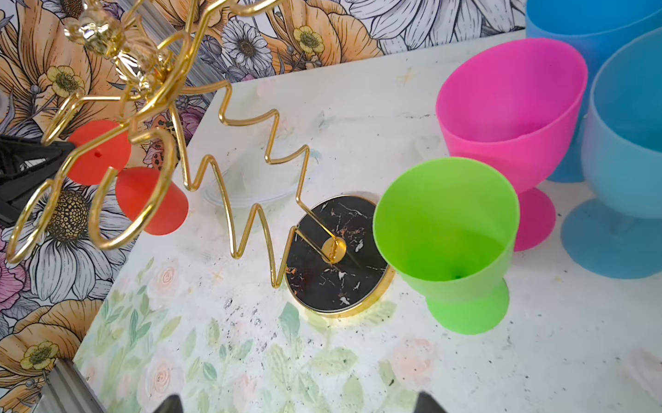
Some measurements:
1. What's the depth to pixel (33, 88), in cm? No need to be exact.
roughly 55 cm
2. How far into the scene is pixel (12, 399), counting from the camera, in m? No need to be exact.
roughly 0.54 m
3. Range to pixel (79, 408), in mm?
roughly 499 mm
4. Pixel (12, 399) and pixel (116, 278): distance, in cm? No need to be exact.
roughly 29 cm
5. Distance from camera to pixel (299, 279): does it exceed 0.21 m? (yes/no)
yes
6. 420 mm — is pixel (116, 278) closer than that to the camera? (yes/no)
no
